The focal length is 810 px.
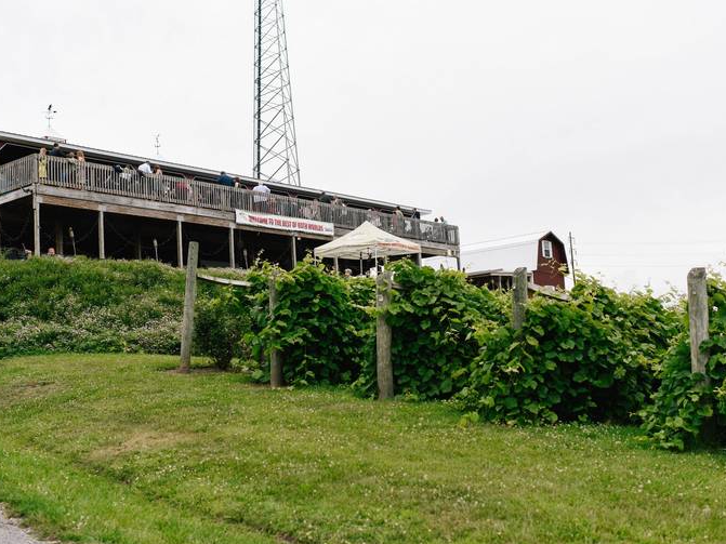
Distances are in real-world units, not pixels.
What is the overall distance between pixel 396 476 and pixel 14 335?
13225mm

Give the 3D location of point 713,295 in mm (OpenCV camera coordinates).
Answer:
(3475, 236, 8049)

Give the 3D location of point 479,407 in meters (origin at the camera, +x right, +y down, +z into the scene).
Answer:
(1.27, 1.47, 8.81)

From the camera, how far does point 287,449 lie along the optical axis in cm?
733

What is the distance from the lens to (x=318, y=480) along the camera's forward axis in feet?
21.0

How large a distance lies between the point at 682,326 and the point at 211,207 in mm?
20177

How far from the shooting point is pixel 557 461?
22.5 ft

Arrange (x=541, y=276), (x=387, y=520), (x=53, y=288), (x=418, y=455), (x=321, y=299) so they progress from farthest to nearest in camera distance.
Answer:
1. (x=541, y=276)
2. (x=53, y=288)
3. (x=321, y=299)
4. (x=418, y=455)
5. (x=387, y=520)

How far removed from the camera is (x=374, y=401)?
9.97 meters

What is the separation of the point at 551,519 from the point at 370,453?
2.16 meters

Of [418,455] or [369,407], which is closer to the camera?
[418,455]

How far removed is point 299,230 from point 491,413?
72.3 feet

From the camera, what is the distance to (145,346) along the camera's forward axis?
1722 centimetres

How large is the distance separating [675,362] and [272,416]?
13.9ft

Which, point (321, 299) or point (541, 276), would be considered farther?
point (541, 276)

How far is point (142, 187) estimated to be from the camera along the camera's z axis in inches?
1008

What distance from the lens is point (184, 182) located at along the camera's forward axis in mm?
26782

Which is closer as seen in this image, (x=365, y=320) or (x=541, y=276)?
(x=365, y=320)

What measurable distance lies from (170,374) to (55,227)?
16.9 m

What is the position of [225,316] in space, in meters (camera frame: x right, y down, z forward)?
(-2.31, 0.74, 13.48)

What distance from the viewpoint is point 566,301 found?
947cm

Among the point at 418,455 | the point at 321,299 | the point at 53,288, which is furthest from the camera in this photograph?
the point at 53,288

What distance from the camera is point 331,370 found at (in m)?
11.6
